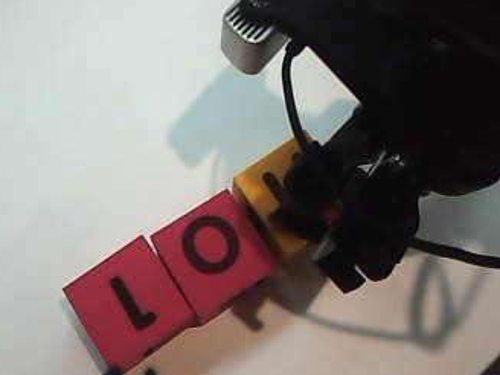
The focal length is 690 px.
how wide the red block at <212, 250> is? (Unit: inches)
approx. 2.0in

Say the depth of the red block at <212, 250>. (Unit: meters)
approx. 0.375m

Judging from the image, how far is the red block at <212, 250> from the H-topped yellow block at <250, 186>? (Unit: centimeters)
approx. 4.1cm

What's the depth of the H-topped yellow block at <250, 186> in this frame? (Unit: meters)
approx. 0.373m

